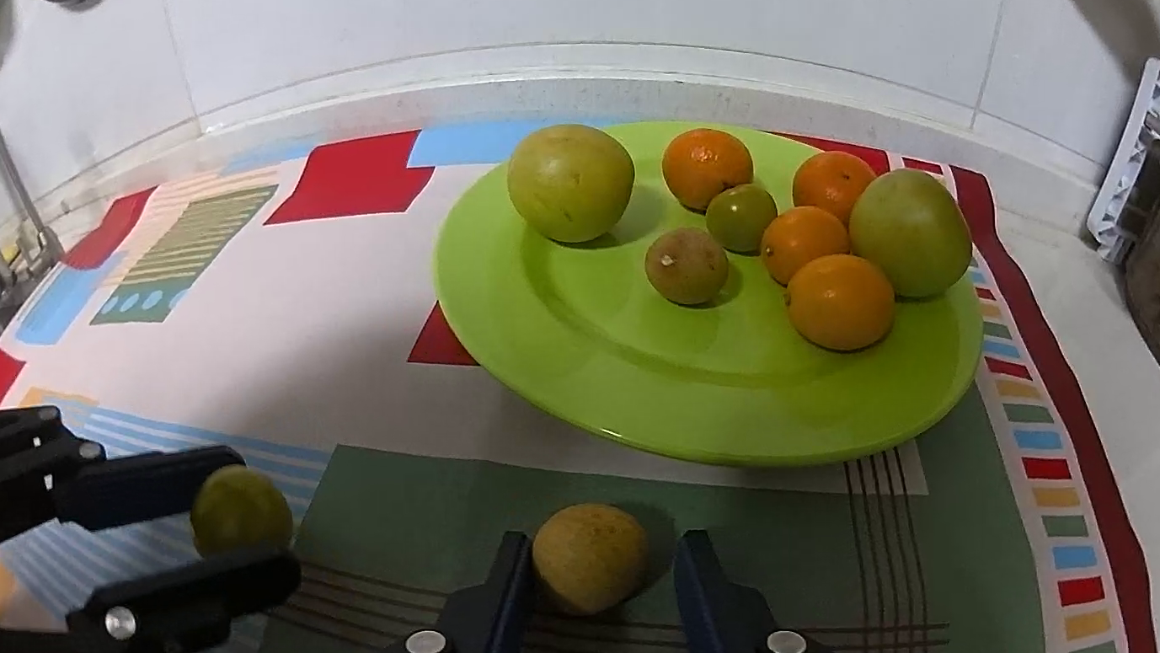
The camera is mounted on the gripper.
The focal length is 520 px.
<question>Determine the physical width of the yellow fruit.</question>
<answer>2.7 centimeters</answer>
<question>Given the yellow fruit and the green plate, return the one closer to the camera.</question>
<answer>the yellow fruit</answer>
